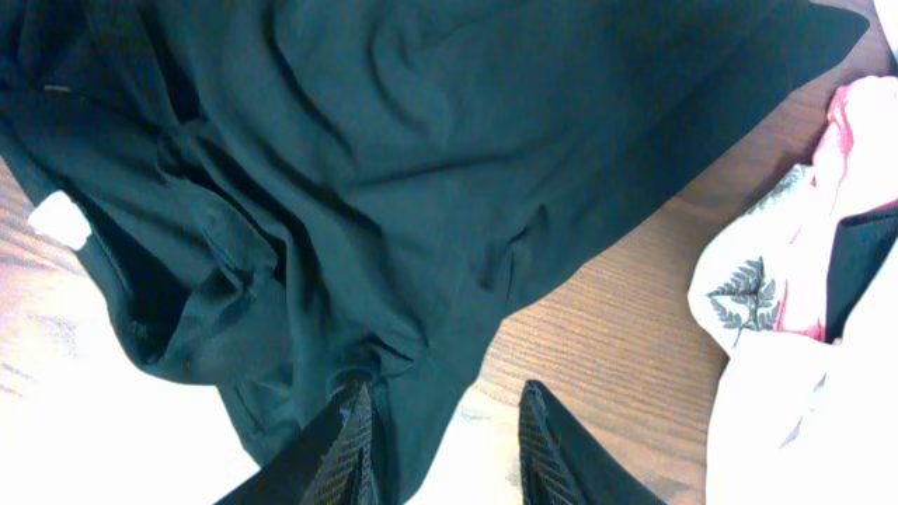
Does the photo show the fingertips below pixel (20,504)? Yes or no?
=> No
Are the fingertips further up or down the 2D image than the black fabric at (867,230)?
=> Down
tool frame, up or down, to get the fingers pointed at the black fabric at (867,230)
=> Down
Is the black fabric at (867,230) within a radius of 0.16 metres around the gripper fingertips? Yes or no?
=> No
